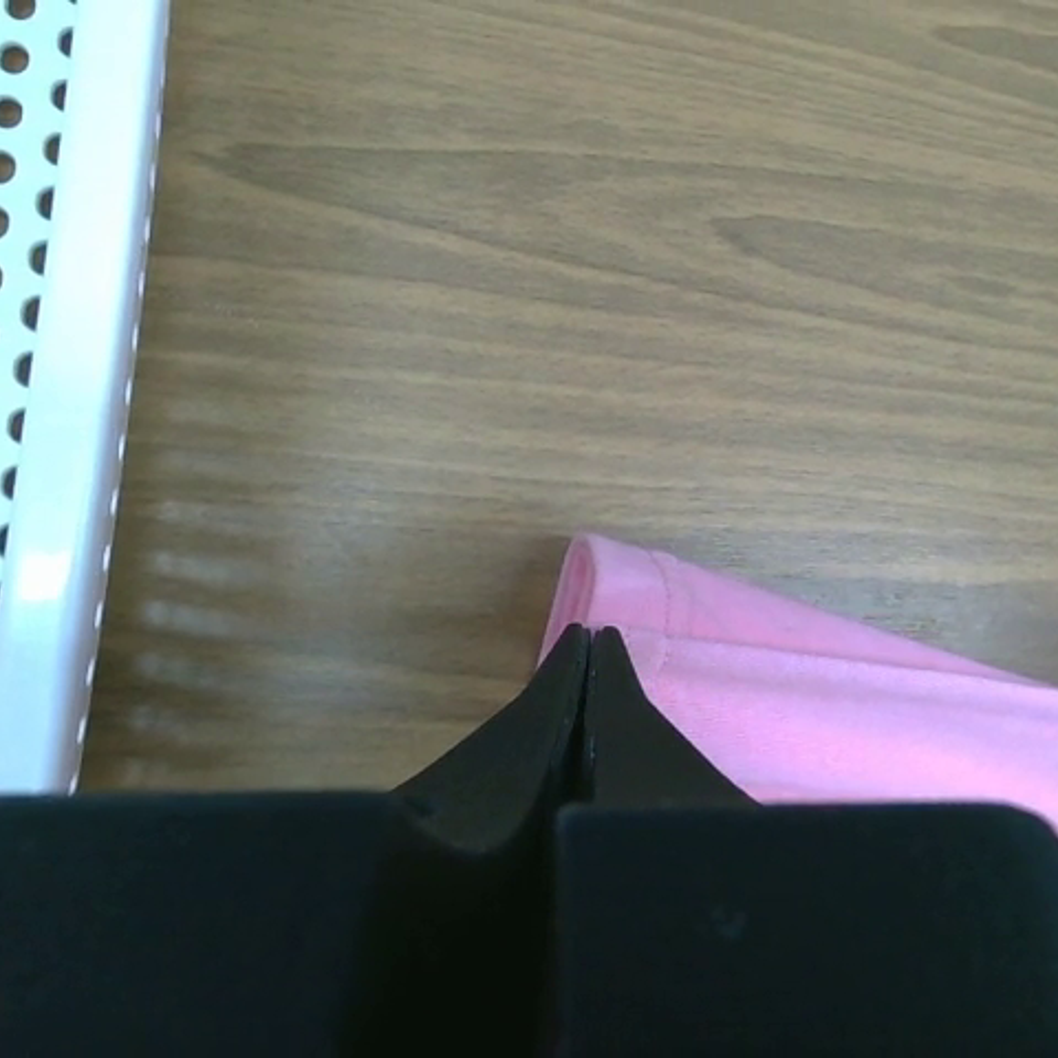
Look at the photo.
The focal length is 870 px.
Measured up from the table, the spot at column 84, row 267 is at 87 mm.
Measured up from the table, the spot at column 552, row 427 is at 0 mm.
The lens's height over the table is 205 mm.
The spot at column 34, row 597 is 86 mm above the table.
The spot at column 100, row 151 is 87 mm above the table.
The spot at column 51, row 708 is 87 mm above the table.
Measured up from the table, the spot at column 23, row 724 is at 87 mm.
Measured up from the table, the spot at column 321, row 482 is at 0 mm.
